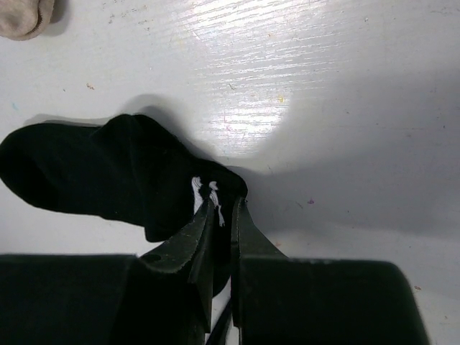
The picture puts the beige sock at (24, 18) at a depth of 146 mm.
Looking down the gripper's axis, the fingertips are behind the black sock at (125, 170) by 33 mm.
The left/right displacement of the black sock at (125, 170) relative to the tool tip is 65 mm to the left.
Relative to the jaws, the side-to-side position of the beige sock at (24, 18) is 105 mm to the left.
